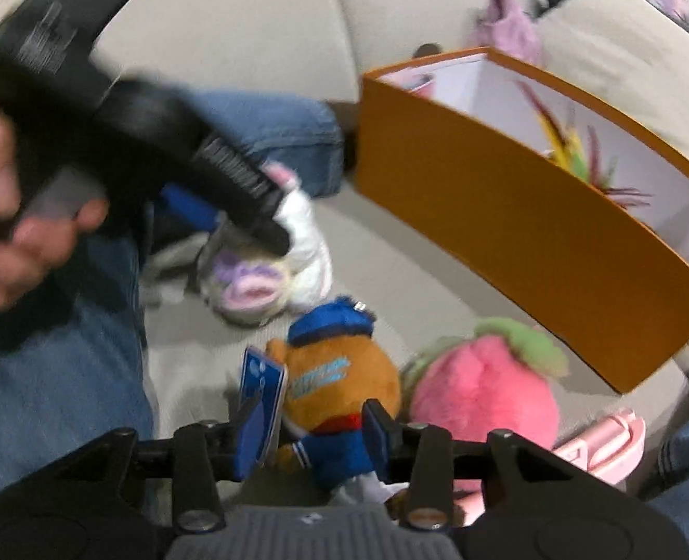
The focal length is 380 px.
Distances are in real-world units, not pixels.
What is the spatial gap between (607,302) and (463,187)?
0.132m

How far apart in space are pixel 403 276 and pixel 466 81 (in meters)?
0.238

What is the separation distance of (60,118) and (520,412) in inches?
9.11

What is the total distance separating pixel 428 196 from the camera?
0.299 m

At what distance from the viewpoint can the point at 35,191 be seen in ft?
0.401

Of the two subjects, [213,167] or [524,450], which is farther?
[213,167]

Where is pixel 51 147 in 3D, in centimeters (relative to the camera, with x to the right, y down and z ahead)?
(-11.7, -5.8, 11.9)

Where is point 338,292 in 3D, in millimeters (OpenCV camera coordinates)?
(-4, 9, 269)

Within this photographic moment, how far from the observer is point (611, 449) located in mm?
164

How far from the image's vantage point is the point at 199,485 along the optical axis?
61mm

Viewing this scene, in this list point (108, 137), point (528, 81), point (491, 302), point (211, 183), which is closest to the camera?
point (108, 137)

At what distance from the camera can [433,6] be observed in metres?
0.470

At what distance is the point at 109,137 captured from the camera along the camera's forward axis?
0.121 meters

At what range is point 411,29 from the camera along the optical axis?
0.465 meters

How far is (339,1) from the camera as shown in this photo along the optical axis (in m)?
0.399

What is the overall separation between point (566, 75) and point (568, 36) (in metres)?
0.093

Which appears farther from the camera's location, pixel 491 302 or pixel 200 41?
pixel 200 41

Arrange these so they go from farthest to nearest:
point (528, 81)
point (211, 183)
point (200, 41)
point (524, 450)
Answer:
1. point (528, 81)
2. point (200, 41)
3. point (211, 183)
4. point (524, 450)

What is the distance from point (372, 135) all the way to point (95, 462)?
0.307 m

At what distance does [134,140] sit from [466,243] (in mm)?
241

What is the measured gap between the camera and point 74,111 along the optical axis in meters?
0.110

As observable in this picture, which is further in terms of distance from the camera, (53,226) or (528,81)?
(528,81)

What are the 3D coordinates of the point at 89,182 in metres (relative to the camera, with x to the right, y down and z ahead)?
(-0.108, -0.045, 0.138)
